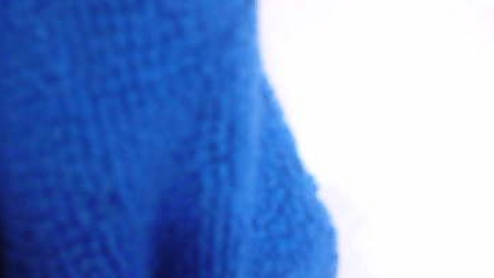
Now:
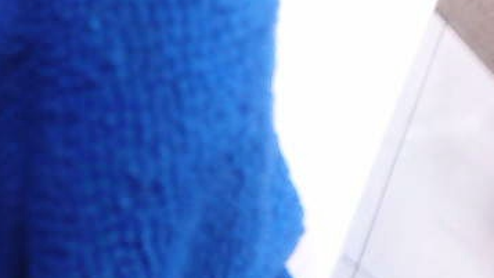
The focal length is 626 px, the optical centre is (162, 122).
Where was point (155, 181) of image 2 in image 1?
moved
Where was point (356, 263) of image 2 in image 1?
out of view
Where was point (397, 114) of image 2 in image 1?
out of view
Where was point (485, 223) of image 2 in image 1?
out of view
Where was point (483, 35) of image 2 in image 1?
out of view
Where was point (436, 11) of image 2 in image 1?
out of view
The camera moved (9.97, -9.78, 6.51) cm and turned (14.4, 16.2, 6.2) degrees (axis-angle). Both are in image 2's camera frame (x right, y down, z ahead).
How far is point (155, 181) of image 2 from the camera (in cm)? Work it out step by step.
In image 1: it moved, so can't triangulate
Depth by eye ≈ 7.4 cm
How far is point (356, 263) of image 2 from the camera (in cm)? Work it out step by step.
In image 1: out of view, so can't triangulate
Depth by eye ≈ 123.5 cm
